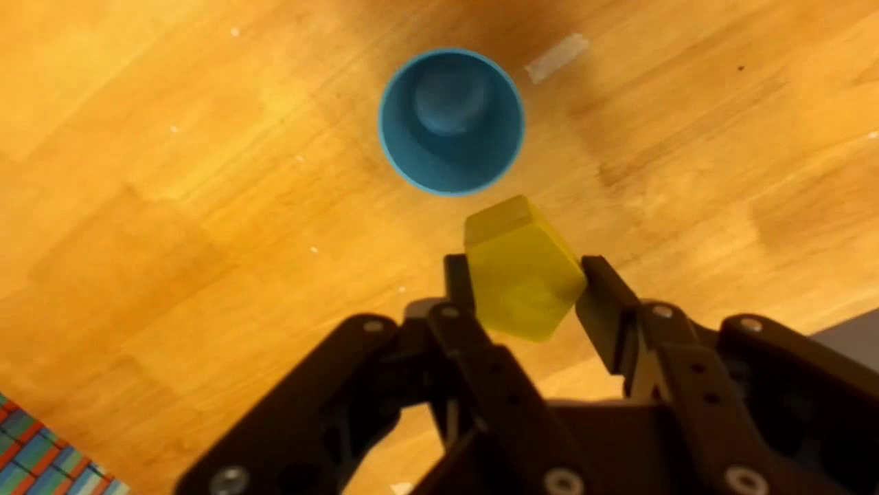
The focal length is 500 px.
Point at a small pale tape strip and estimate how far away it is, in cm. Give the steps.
Pixel: (556, 58)
Edges: (528, 76), (585, 38)
Size in pixels = √((585 − 528)² + (76 − 38)²) = 69 px
Real size ≈ 4.5 cm
Depth = focal length × real size / size in pixels = 500 × 4.5 / 69 = 32.6 cm
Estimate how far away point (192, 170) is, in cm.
41.3
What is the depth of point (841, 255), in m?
0.408
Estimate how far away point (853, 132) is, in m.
0.364
